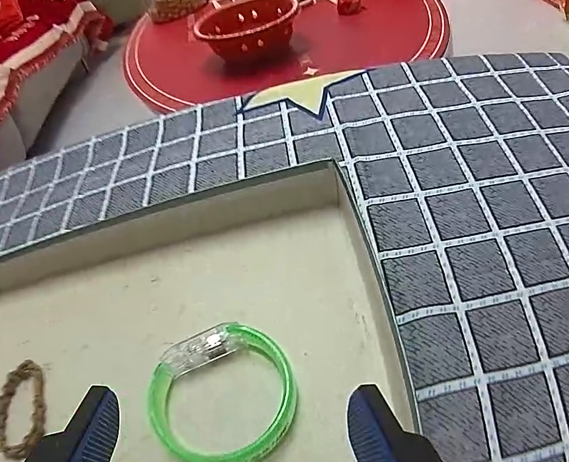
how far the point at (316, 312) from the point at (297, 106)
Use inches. 8.2 in
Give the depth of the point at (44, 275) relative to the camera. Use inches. 11.6 in
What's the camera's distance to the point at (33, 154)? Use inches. 62.2 in
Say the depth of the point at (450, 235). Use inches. 9.9 in
